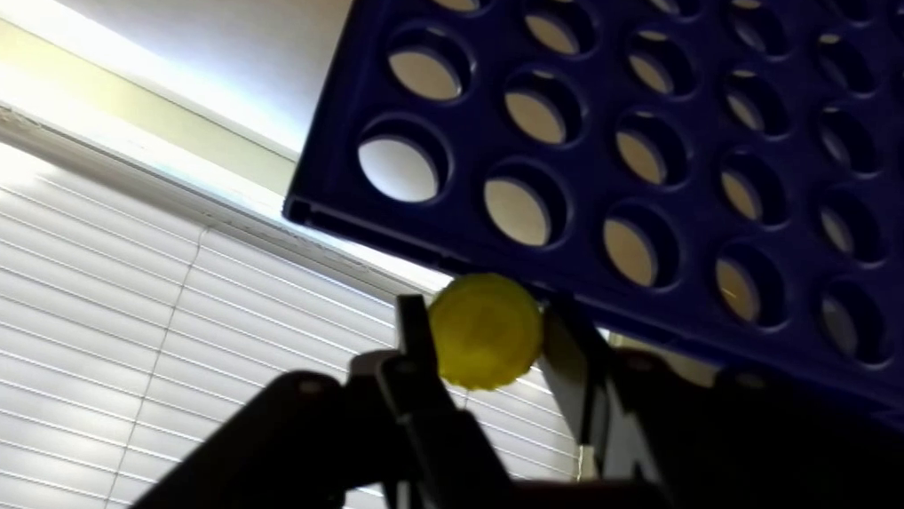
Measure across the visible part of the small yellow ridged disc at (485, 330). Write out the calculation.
Physical size ≈ 2.7 cm
Edges: (485, 274), (485, 388)
Size in the image = 388 − 274 = 114 px
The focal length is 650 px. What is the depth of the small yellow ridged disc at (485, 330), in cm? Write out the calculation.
Depth = focal length × physical size / size in the image = 650 × 2.7 / 114 = 15.4 cm
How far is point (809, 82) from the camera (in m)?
0.209
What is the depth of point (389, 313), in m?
0.694
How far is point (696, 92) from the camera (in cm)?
19.2
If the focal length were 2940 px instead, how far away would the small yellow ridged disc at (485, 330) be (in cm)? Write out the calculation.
Depth = focal length × physical size / size in the image = 2940 × 2.7 / 114 = 69.6 cm
